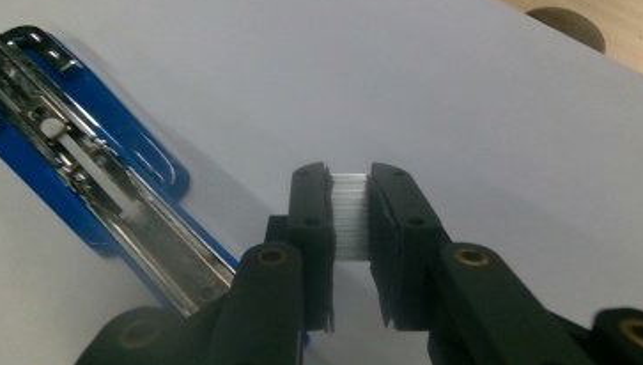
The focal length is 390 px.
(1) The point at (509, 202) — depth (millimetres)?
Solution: About 163mm
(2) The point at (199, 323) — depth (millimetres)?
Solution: About 60mm
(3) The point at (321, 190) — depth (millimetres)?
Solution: About 89mm
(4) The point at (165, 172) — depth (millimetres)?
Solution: About 164mm
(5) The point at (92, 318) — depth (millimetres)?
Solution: About 151mm
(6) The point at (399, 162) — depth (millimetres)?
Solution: About 172mm
